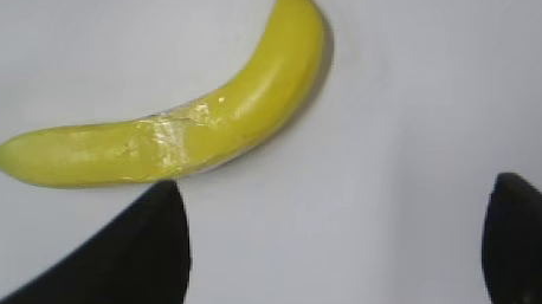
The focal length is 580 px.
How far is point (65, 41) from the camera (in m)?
0.309
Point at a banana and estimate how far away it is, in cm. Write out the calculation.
Location: (186, 108)
Endpoints: (58, 187), (328, 25)
Apparent span = √((328 - 58)² + (187 - 25)²) = 315 px
Actual span ≈ 15.6 cm
Distance from the camera = focal length × actual span / apparent span = 580 × 15.6 / 315 = 28.7 cm
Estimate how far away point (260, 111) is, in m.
0.276
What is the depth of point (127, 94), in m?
0.309
